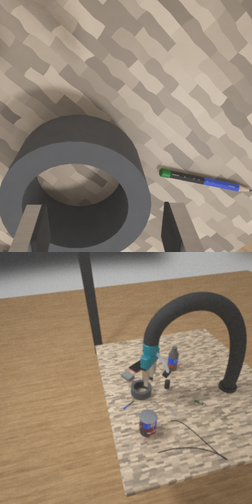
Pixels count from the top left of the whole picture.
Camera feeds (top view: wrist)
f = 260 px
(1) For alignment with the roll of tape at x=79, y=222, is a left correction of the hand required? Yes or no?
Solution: yes
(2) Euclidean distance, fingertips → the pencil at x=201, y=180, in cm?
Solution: 15.2
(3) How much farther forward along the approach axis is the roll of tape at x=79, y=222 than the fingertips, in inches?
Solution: 3.6
